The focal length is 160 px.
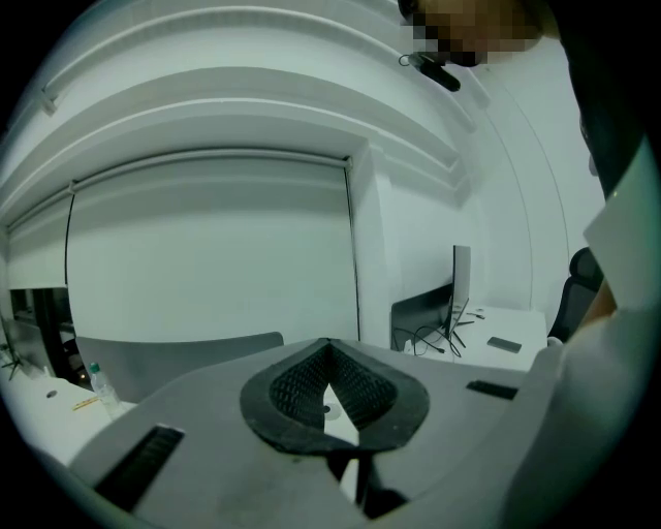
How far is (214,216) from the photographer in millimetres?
564

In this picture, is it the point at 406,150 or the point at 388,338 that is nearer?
the point at 388,338

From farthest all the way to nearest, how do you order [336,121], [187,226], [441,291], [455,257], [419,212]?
[419,212] > [441,291] > [336,121] > [187,226] > [455,257]

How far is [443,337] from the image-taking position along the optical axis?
66.4 cm

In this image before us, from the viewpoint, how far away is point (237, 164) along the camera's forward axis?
0.60 m

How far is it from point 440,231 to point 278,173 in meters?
1.04

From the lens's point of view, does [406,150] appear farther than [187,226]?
Yes

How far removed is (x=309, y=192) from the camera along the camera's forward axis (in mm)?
741

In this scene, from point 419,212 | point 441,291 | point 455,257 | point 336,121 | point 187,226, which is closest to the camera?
point 455,257

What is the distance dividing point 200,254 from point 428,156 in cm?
152.4

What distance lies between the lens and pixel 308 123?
53.2cm

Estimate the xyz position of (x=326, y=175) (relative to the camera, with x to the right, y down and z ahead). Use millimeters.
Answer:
(-14, -481, 783)

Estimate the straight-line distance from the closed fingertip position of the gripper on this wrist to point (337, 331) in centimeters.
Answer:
74.8

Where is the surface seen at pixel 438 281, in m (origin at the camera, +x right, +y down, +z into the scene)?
(0.698, 0.118, 0.878)

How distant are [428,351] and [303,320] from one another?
603 mm

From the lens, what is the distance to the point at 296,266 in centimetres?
71.1

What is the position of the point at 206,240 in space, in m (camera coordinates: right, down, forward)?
(-0.518, -0.097, 0.551)

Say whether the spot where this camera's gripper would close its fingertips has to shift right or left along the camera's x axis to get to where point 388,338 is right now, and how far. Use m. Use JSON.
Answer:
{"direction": "right", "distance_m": 0.263}

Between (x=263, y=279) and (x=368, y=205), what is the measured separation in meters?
0.60

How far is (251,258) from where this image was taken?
62.9 cm

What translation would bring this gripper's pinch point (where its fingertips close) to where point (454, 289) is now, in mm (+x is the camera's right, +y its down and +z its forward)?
(458, 46, 374)

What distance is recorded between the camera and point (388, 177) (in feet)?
2.27

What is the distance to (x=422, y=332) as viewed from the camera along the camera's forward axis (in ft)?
2.23

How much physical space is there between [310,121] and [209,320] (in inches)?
37.72

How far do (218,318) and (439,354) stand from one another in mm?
970

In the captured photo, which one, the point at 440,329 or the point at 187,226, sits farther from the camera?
the point at 440,329

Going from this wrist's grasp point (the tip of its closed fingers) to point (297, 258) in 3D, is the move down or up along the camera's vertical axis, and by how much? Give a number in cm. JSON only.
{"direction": "up", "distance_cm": 7.4}
